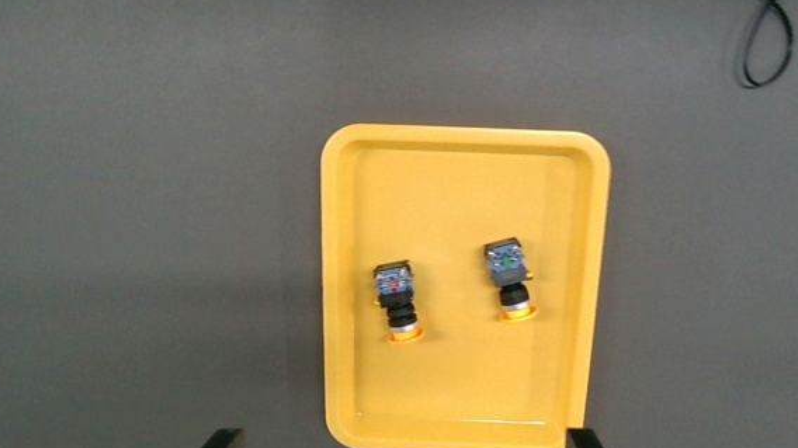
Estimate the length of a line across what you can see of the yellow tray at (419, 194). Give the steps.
True size ≈ 26.5 cm
Opposite edges: (324, 285), (596, 296)
Apparent size = √((596 − 324)² + (296 − 285)²) = 272 px
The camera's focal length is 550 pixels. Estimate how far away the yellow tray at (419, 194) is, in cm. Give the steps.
Depth = focal length × true size / apparent size = 550 × 26.5 / 272 = 53.6 cm
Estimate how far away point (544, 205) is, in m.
0.530
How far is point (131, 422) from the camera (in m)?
0.604
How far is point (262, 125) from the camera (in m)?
0.523
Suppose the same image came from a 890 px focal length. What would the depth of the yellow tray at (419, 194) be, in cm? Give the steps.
Depth = focal length × true size / apparent size = 890 × 26.5 / 272 = 86.7 cm
